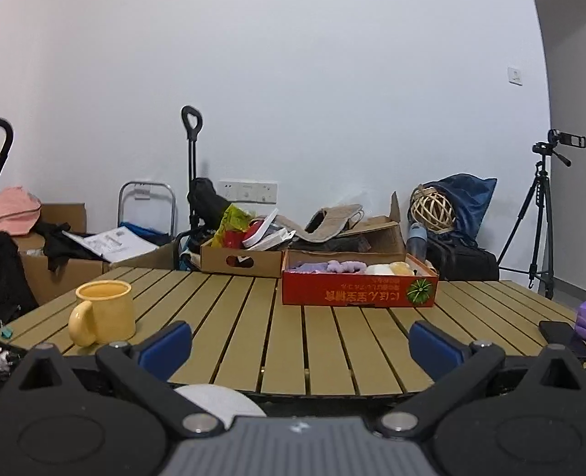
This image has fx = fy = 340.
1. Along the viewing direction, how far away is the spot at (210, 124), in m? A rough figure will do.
Around 1.4m.
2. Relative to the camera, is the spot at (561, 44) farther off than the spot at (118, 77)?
Yes.
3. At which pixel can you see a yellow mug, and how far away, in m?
(102, 319), 0.4m
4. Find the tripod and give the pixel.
(541, 217)
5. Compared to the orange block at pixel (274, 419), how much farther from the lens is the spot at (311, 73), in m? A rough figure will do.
No orange block in view.
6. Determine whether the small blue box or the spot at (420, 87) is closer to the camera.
Not in the image.
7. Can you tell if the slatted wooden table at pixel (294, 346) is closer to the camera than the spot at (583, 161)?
Yes.
